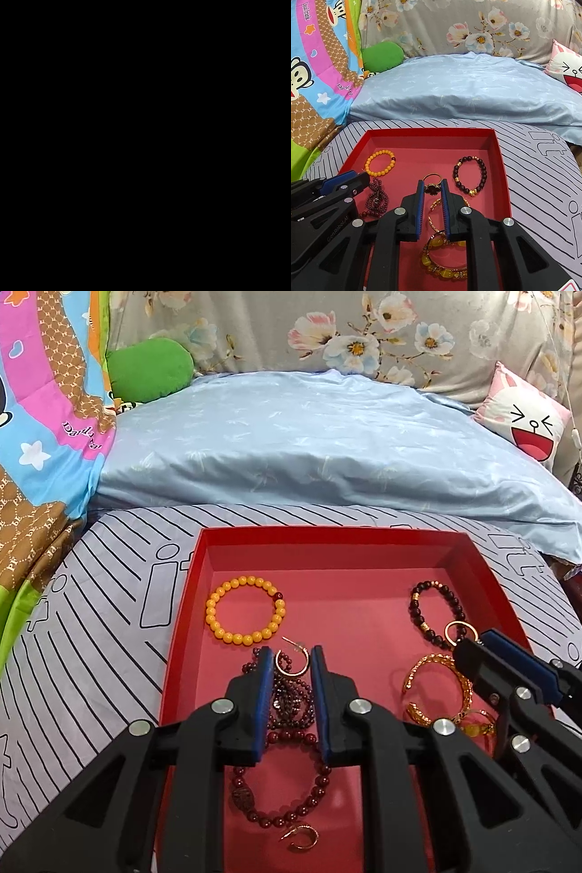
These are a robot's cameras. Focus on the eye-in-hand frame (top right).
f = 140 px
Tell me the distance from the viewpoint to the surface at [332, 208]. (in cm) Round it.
7 centimetres
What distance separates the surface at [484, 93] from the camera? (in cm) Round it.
37 centimetres
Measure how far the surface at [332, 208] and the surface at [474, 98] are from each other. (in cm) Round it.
38 centimetres
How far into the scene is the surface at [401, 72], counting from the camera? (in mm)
696 millimetres
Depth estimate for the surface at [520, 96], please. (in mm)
351 millimetres
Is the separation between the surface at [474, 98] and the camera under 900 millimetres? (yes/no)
yes
